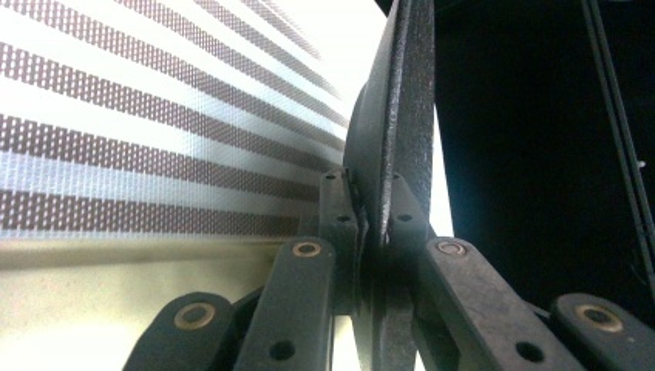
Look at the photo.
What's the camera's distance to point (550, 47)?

around 105.8 cm

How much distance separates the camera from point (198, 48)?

around 16.3 cm

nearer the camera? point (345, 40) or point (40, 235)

point (40, 235)

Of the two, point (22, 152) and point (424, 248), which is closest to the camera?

point (424, 248)

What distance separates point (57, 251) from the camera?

around 9.5 cm

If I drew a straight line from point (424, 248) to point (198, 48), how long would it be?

around 14.7 cm

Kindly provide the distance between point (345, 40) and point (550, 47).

around 106.3 cm

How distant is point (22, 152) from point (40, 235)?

around 2.6 cm

